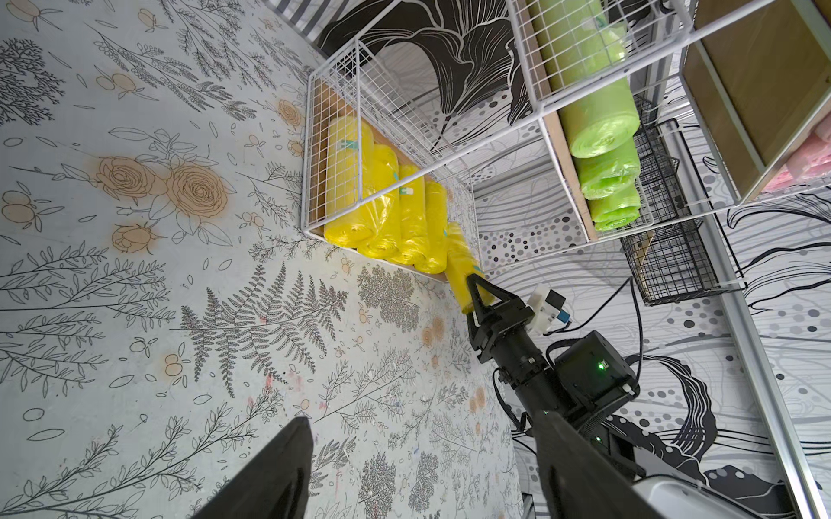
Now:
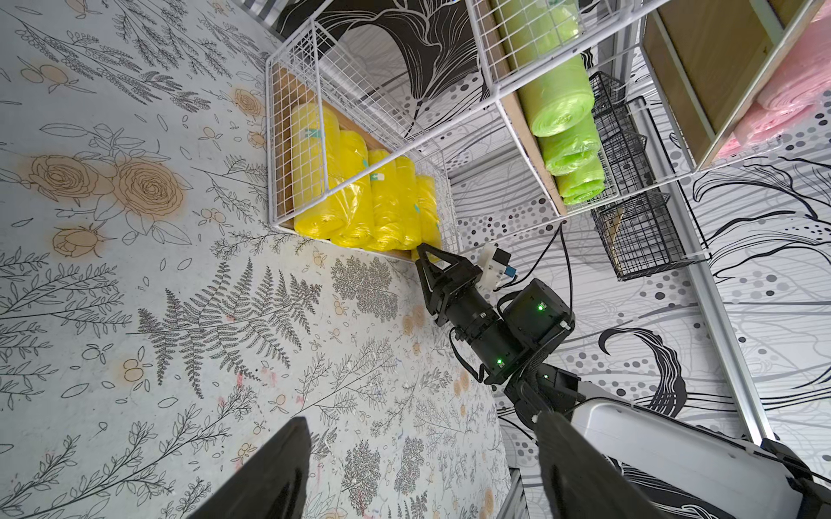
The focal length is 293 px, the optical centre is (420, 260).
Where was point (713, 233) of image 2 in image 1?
[749, 261]
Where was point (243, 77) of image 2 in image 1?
[287, 89]
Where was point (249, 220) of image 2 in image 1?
[285, 225]
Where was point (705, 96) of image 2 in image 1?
[751, 122]
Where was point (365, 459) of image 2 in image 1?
[381, 472]
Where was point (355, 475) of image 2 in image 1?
[372, 488]
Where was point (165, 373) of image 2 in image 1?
[202, 370]
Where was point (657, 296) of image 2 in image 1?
[686, 324]
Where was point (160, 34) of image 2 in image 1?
[216, 48]
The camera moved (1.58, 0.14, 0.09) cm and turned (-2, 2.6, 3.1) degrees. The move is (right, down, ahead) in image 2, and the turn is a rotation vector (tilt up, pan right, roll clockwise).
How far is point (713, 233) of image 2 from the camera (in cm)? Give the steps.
Match in image 1: (749, 261)
Lens distortion: small
With the camera's turn undone = (749, 261) rotated by (2, -2.6, -3.1) degrees = (720, 234)
Parallax in x = 720 - 713 = 7 px, too small to triangulate
Depth ≈ 56.2 cm
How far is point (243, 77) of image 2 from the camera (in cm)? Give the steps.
Match in image 1: (287, 89)
Lens distortion: small, but non-square pixels can throw off triangulation
Depth ≈ 31.4 cm
